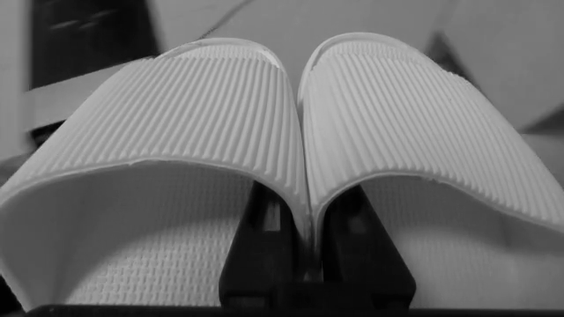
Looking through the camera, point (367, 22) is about 78.9 centimeters away.
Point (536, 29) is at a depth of 43.8 centimeters.
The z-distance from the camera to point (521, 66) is 48.0 centimeters.
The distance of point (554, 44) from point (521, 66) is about 6.1 centimeters.
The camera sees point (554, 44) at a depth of 42.0 centimeters.
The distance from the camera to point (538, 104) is 47.2 centimeters.
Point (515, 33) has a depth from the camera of 47.1 centimeters.
